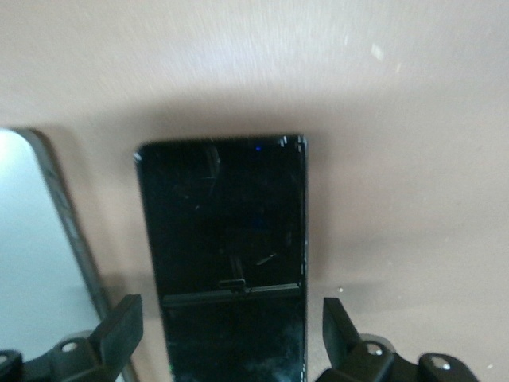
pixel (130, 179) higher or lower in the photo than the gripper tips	Higher.
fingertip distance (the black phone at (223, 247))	4.6 centimeters.
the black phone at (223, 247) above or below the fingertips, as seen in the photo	Above.
